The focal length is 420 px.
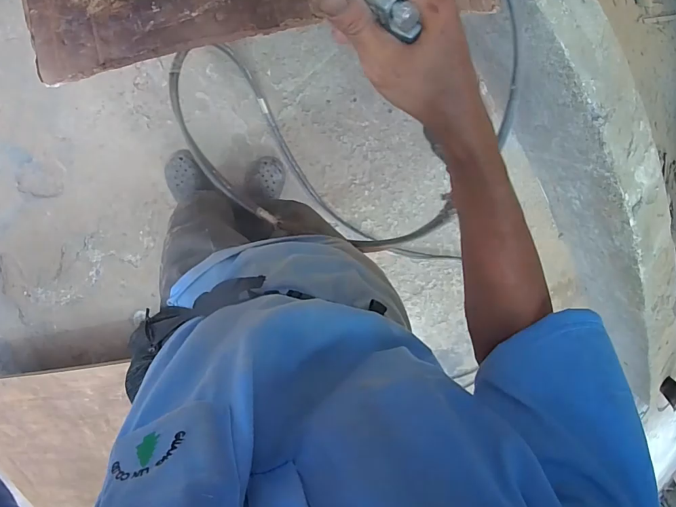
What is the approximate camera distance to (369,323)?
1.291 ft

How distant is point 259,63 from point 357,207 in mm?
531

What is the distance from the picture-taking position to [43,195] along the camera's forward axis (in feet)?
3.42

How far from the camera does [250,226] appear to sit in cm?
100.8

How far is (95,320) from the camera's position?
4.095 feet

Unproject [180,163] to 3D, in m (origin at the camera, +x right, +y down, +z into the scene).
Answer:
(-0.434, -0.253, 1.088)

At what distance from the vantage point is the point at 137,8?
44.8 centimetres

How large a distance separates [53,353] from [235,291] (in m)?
1.24

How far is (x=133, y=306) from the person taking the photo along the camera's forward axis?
1264 mm

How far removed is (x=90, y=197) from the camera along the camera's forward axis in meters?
1.08

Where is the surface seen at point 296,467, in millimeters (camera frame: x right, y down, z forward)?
(-17, 122, 216)

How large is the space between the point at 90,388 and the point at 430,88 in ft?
4.05

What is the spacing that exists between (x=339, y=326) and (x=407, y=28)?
0.814 feet

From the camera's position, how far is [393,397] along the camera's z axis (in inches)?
10.73

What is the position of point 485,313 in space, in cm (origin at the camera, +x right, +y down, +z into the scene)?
(12.3, 4.9, 32.8)

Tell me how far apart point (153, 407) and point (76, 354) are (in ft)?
4.31

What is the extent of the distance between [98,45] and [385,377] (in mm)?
539

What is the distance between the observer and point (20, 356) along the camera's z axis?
121.4 cm
